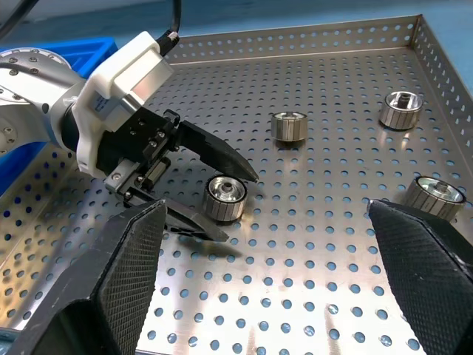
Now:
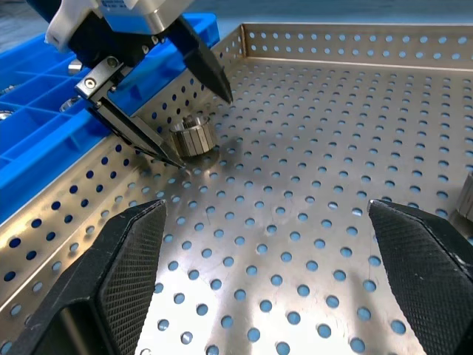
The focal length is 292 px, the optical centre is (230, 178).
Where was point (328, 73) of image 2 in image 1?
[203, 67]
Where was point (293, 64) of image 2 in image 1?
[179, 64]
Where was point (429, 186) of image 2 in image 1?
[261, 126]
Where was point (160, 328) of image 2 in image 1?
hidden
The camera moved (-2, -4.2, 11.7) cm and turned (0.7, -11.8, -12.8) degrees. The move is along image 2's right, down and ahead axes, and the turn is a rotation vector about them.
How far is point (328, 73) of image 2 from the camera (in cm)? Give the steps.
Same point in image 1: (203, 67)
Lens distortion: small
With the camera's turn undone = (203, 67) rotated by (-0.7, 11.8, 12.8) degrees = (288, 73)
Parallax in x = 288 − 328 = -40 px
Pixels from centre = 288 − 230 = 58 px
Depth = (focal length × move right − pixels from centre × move ahead) / parallax = (292 × (-2) − 58 × 11.7) / (-40) = (-584 − 678.6) / (-40) = -1262.6 / (-40) = 31.6 cm
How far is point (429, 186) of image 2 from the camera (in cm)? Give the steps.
Same point in image 1: (261, 126)
Lens distortion: small
With the camera's turn undone = (261, 126) rotated by (-0.7, 11.8, 12.8) degrees = (335, 143)
Parallax in x = 335 − 429 = -94 px
Pixels from centre = 335 − 230 = 105 px
Depth = (focal length × move right − pixels from centre × move ahead) / parallax = (292 × (-2) − 105 × 11.7) / (-94) = (-584 − 1228.5) / (-94) = -1812.5 / (-94) = 19.3 cm
